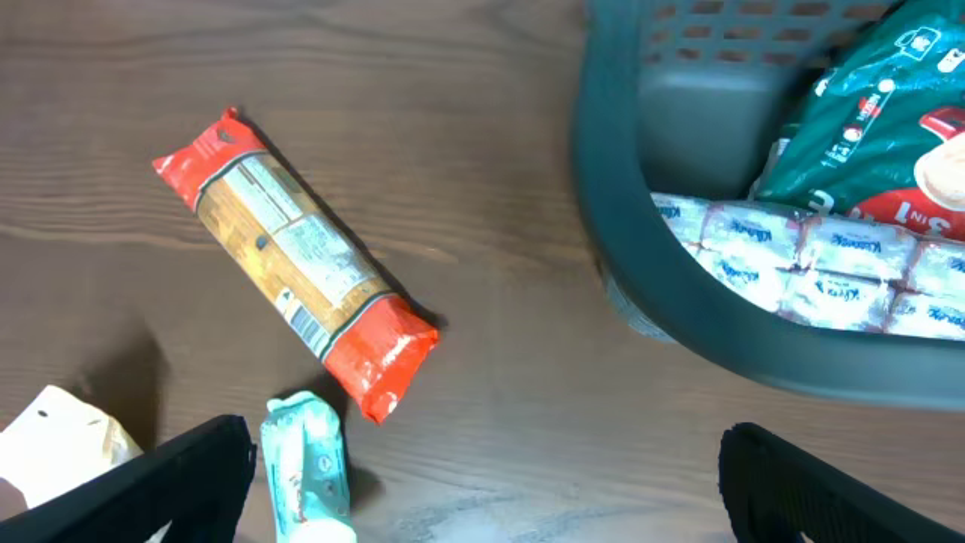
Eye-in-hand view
Prompt: Ranked by vertical place in the image, with rank 1 nearest the top edge, which of the teal pack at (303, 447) or the red-ended packet at (356, 325) has the lower-numbered rank?
Response: the red-ended packet

Prompt: Would shifting the gripper slightly rightward, as seen by the camera, bring it nearer to the teal pack?
Response: no

Prompt: Pushing a blind up over this picture from the bottom, which disappears first: the red-ended packet at (356, 325) or the teal pack?
Response: the teal pack

Prompt: Suppose the teal pack gets bumped leftward in the photo. Does that move it toward the centre?
Response: no

Prompt: If I poke the basket at (698, 65) on its right side, will it slide toward the centre of the photo?
Response: yes

Prompt: If you kept only the pixel columns with index above width / 2, would the part of the basket at (698, 65) still be visible?
Response: yes

